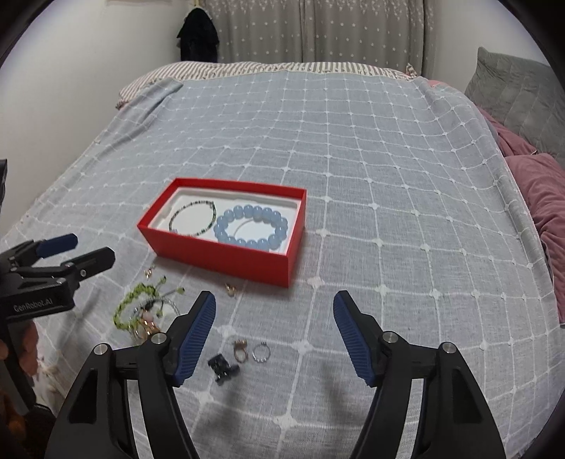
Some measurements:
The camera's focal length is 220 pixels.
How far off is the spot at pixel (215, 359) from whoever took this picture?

16.7 cm

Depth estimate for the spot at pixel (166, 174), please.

40.3 cm

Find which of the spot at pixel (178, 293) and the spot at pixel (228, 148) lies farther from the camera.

The spot at pixel (228, 148)

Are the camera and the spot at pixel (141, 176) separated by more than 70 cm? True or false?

False

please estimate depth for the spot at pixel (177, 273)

24.1 cm

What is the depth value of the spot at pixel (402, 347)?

6.6 cm

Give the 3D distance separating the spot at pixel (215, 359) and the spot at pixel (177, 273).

11.8 cm

